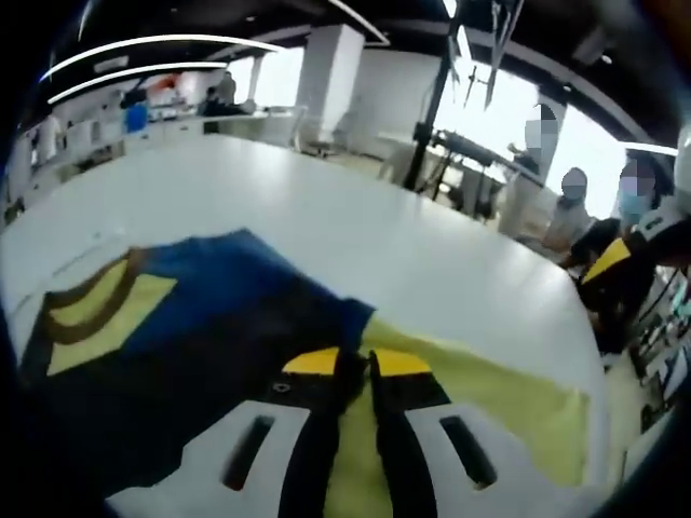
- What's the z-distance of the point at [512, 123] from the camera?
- Around 2391 millimetres
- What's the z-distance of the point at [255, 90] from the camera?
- Around 3985 millimetres
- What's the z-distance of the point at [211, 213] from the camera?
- Around 222 millimetres
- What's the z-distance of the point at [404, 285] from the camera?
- Around 189 millimetres
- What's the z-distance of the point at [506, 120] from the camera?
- Around 2421 millimetres
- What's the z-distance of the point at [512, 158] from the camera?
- Around 401 millimetres
